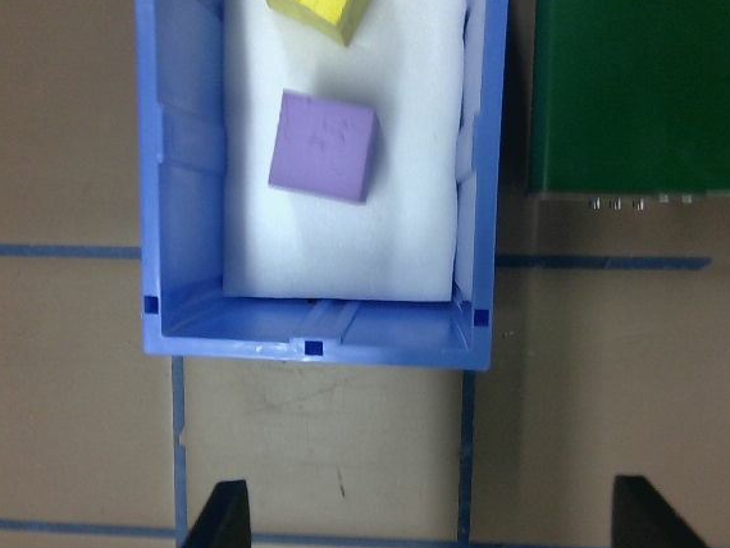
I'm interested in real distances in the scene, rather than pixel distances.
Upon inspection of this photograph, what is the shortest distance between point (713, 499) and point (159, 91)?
1.908ft

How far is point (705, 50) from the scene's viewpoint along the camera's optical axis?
407 mm

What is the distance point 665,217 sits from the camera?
51.2 centimetres

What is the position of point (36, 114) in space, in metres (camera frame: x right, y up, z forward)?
(-0.304, 0.148, 0.558)

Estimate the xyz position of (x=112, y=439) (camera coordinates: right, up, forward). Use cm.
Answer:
(-24.9, -16.4, 59.0)

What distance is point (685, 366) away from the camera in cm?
52.6

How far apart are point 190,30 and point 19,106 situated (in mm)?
247

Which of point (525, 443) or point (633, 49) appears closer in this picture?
point (633, 49)

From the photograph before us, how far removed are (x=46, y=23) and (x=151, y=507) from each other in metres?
0.469

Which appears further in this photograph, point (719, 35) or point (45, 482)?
point (45, 482)

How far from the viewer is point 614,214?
51.6 centimetres

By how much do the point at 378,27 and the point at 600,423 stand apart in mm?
397

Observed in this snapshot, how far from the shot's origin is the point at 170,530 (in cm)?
59.6

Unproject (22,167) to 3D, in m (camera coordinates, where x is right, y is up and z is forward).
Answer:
(-0.321, 0.100, 0.565)

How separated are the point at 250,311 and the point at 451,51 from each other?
0.851 feet

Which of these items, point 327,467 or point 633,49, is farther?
point 327,467

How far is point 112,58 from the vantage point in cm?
54.4

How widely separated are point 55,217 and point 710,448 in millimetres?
646

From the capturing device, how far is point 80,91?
551 millimetres

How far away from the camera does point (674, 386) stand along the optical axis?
52.9 centimetres

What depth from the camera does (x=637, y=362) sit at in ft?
1.740
